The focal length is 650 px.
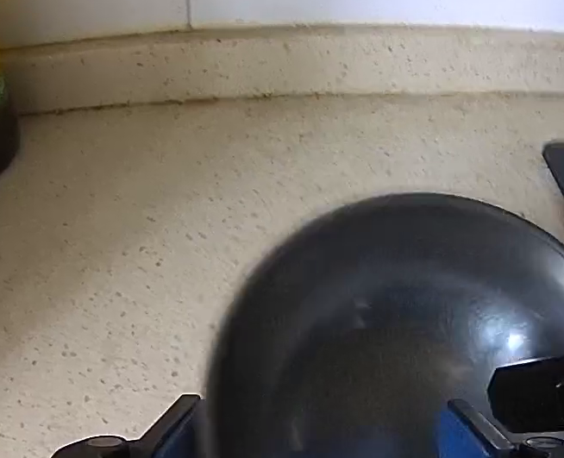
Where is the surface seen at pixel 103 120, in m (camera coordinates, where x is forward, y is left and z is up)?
(0.382, 0.109, 0.067)

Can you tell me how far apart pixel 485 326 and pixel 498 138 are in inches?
9.86

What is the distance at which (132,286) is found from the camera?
298 mm

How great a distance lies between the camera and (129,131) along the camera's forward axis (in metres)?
0.38

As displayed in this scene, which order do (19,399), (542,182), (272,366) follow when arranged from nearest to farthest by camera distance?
(272,366) < (19,399) < (542,182)

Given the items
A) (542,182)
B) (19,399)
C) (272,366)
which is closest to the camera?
(272,366)

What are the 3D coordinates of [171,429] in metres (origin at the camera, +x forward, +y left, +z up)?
(0.115, 0.021, -0.037)

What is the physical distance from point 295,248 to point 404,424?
5.0 cm

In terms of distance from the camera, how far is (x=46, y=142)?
0.37 meters

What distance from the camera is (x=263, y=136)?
0.37 meters

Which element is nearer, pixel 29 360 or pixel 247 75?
pixel 29 360

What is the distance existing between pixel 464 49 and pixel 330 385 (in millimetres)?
297

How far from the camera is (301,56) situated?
14.96 inches

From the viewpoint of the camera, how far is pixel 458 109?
0.40m

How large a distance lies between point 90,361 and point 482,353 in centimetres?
17.8

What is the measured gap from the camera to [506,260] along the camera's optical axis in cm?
15.4

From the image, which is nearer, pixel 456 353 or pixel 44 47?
pixel 456 353

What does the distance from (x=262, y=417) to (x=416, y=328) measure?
46 millimetres

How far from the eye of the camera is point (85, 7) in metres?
0.35

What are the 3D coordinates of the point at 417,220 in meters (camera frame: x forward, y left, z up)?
(0.155, -0.033, 0.002)

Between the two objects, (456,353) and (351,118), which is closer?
(456,353)

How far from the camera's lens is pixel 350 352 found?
0.15m

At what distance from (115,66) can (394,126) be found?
172mm
